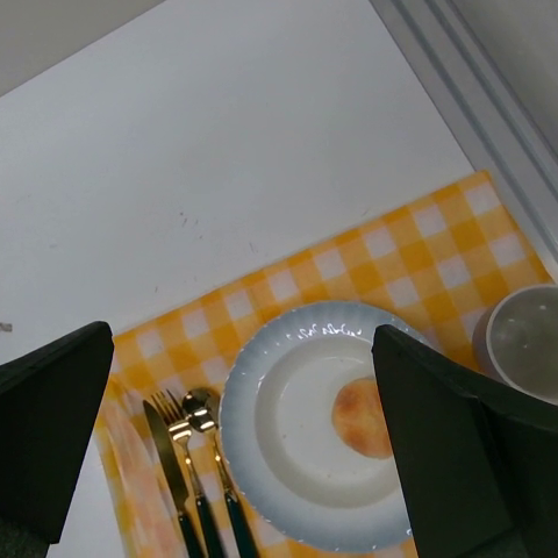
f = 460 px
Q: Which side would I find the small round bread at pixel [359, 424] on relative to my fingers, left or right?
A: right
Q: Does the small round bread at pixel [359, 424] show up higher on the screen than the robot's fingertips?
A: no
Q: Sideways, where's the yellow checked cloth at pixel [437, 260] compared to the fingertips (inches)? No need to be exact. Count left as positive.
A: -7
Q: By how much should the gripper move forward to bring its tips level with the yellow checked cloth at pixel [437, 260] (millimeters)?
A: 204
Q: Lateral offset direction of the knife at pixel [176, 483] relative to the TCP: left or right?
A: left
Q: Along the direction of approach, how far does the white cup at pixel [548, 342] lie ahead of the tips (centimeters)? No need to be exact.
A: 12
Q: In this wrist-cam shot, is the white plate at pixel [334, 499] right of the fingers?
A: yes
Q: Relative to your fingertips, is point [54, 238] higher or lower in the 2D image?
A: higher
